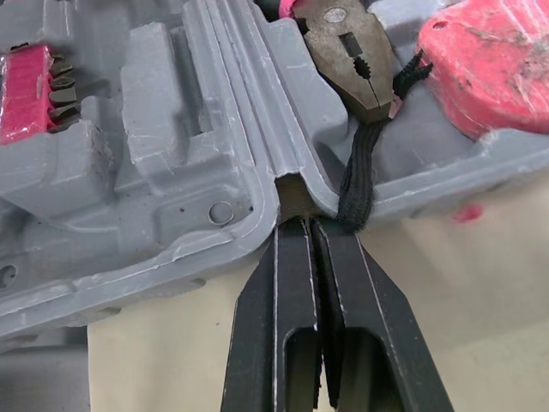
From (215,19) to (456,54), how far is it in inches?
3.34

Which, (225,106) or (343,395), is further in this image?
(225,106)

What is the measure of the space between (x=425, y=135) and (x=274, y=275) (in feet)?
0.25

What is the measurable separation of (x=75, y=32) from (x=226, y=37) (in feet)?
0.26

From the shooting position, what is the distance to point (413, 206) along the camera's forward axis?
86 mm

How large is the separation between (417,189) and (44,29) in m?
0.16

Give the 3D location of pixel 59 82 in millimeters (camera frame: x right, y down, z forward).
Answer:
(-86, -50, 134)

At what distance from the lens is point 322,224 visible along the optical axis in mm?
82

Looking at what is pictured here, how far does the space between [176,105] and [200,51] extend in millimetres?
23

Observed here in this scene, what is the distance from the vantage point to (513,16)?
0.11 meters

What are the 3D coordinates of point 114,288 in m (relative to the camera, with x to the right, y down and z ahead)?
(-0.040, 0.020, 0.084)

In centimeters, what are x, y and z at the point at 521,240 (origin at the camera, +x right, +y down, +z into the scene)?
(8.3, 1.1, 11.2)

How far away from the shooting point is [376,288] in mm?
64

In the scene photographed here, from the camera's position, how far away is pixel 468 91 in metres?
0.10

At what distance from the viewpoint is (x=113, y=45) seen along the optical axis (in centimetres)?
15.3

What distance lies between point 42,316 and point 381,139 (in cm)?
11.2

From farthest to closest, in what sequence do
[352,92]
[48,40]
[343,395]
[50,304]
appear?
[48,40], [352,92], [50,304], [343,395]

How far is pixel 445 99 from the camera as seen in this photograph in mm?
110

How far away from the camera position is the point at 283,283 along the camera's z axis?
0.07 m

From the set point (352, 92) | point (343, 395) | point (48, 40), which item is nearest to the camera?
point (343, 395)

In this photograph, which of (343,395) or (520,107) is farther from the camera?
(520,107)

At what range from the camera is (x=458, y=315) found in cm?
10.6

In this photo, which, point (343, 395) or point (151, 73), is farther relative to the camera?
point (151, 73)
